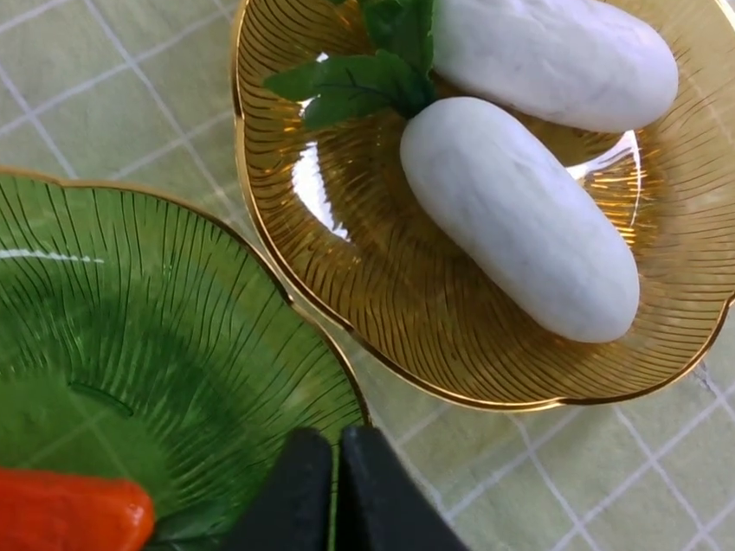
Guess how far the spot at pixel (284,93) is from the lens. Use a full sentence.
Answer:
Measured from the camera, the spot at pixel (284,93) is 0.328 m away.
Which is the far one, the spot at pixel (254,316) or the spot at pixel (667,445)? Use a full sentence.
Answer:
Checking the spot at pixel (254,316) against the spot at pixel (667,445), the farther from the camera turns out to be the spot at pixel (667,445).
how far away is the spot at pixel (164,491) from the camera in this shot
Use a full sentence.
Answer:
The spot at pixel (164,491) has a depth from the camera of 0.299 m.
What distance separates the spot at pixel (605,284) from the camera? Use a full sentence.
Answer:
The depth of the spot at pixel (605,284) is 0.322 m.
is the spot at pixel (570,98) closer than 0.2 m to the camera
Write 1 for yes and 0 for no.
Answer:
0
From the camera, how far is the spot at pixel (476,471)? Use a full sentence.
Answer:
The camera is separated from the spot at pixel (476,471) by 0.335 m.
